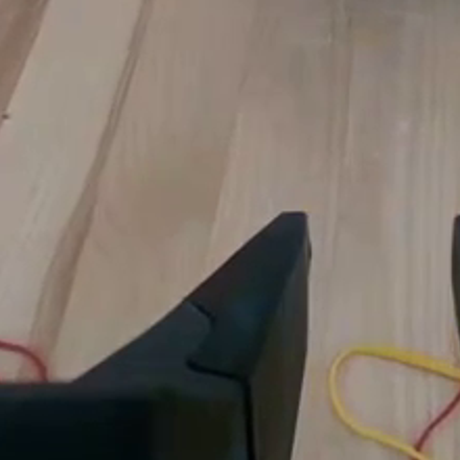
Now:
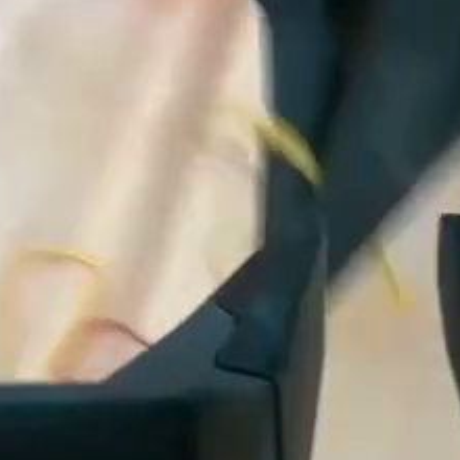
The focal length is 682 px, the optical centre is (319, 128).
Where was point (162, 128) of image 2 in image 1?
out of view
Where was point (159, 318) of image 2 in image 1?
out of view
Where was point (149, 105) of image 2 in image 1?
out of view
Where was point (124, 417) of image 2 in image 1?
on the gripper
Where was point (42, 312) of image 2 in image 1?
out of view
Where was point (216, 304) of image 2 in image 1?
on the gripper
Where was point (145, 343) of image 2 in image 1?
out of view
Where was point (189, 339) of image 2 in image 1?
on the gripper
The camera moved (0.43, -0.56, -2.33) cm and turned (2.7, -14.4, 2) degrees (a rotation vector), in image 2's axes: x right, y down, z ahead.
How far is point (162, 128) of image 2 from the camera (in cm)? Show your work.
In image 1: out of view, so can't triangulate
Estimated depth ≈ 33.9 cm
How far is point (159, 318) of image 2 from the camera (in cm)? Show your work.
In image 1: out of view, so can't triangulate
Estimated depth ≈ 28.5 cm
